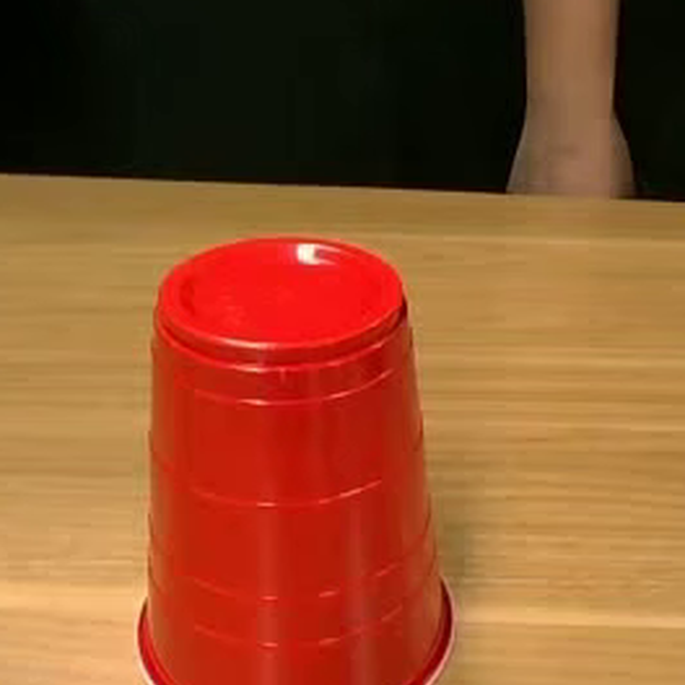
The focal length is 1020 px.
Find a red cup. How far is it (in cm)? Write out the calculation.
Pixel: (299, 608)
Edge pixels: (151, 492), (426, 492)
Size in pixels = 426 - 151 = 275 px
Real size ≈ 7.0 cm
Distance = focal length * real size / size in pixels = 1020 * 7.0 / 275 = 26.0 cm
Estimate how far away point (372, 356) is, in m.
0.236
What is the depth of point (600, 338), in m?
0.465
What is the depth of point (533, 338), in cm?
46.3
